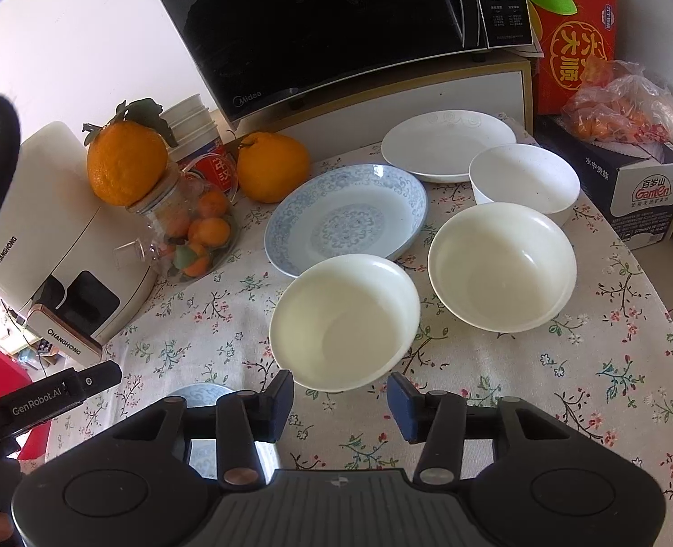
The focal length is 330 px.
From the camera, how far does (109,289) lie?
0.36m

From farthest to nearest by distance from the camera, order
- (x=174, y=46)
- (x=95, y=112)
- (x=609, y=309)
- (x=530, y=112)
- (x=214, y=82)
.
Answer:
1. (x=95, y=112)
2. (x=174, y=46)
3. (x=530, y=112)
4. (x=214, y=82)
5. (x=609, y=309)

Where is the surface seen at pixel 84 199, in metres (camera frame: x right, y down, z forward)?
(-0.316, -0.099, 0.325)

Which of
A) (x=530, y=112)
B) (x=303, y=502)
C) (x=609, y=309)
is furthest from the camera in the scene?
(x=530, y=112)

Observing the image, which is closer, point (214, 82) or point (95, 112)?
point (214, 82)

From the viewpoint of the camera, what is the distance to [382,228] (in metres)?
0.34

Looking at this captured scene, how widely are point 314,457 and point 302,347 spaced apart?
0.09 m

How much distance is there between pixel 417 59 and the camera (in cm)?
36.1

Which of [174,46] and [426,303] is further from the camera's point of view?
[174,46]

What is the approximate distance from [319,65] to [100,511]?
45.1cm

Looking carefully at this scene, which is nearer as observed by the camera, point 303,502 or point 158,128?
point 303,502

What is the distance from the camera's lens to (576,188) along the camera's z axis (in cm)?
24.1

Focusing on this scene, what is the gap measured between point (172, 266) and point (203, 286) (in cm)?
5.5

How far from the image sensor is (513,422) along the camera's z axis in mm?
68

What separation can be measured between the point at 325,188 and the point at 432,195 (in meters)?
0.13

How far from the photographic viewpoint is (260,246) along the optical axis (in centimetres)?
39.2

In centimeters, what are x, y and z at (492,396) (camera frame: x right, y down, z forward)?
(11.0, 8.4, 20.4)

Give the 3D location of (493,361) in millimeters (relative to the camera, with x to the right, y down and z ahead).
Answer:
(116, 63, 221)

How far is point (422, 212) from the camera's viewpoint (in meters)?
0.31

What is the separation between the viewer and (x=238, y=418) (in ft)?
0.25

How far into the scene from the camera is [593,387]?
177 mm

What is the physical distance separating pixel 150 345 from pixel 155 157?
0.22 meters

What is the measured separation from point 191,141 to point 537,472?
18.79 inches
